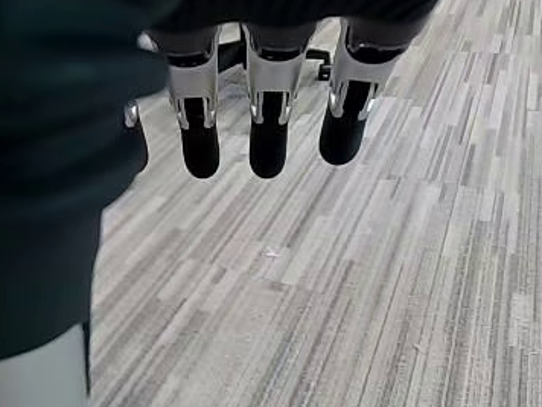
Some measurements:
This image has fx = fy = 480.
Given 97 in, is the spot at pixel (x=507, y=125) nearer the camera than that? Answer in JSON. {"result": true}
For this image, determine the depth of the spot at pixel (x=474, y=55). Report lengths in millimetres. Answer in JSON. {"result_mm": 1607}
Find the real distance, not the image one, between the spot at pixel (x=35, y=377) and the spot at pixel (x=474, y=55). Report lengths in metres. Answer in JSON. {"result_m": 1.736}
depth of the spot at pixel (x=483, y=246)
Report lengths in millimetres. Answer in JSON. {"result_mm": 880}
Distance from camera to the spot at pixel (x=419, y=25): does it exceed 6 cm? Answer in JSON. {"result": true}
